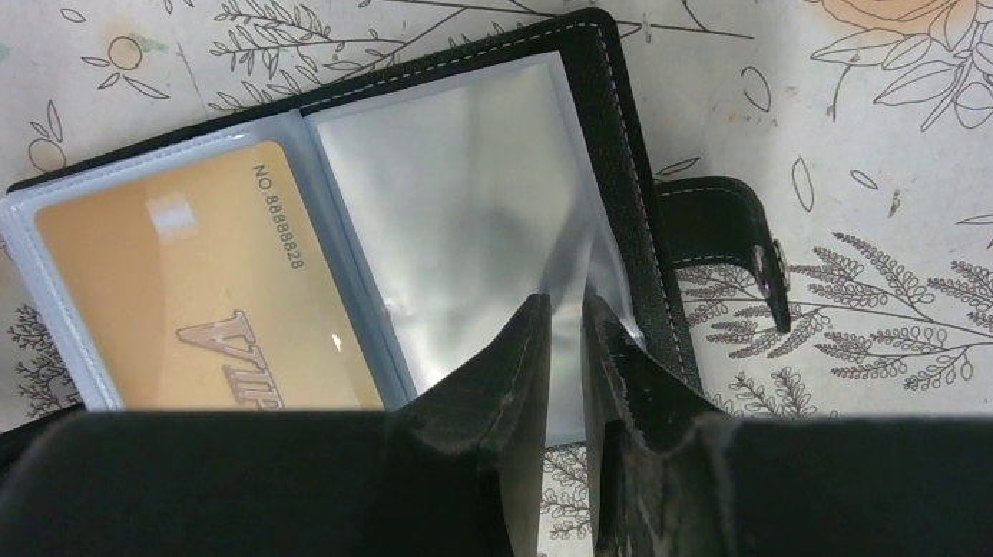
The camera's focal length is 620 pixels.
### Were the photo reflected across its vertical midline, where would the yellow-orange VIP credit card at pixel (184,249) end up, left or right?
Right

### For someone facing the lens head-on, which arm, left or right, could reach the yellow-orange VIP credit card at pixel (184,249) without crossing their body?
Right

